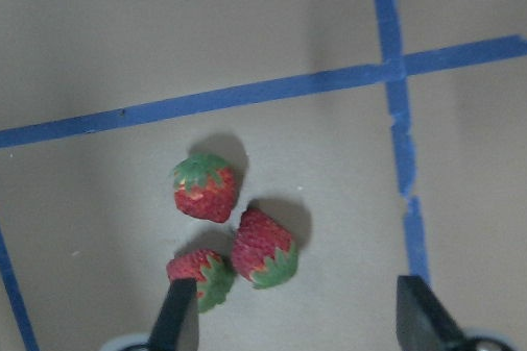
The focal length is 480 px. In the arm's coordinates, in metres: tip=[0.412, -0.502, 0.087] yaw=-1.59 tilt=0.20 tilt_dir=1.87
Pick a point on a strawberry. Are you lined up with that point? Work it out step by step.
Strawberry: at (263, 257)
Where the gripper would land: (317, 211)
Gap right in the image ≈ -0.023 m
Gap up in the image ≈ -0.013 m
Image right, in the arm's axes = (cos(yaw), sin(yaw)) = (cos(-1.59), sin(-1.59)) = (-0.019, -1.000)
Image up, in the arm's axes = (-sin(yaw), cos(yaw)) = (1.000, -0.019)
Move = gap right × image right + gap up × image up = -0.023 × (-0.019, -1.000) + (-0.013) × (1.000, -0.019) = (-0.013, 0.023) m
Target = tip + move = (0.412, -0.502) + (-0.013, 0.023) = (0.399, -0.479) m
Distance to move = √((-0.013)² + 0.023²) = 0.026 m
Lined up (within 0.02 m)? 0.026 ≥ 0.02, so no
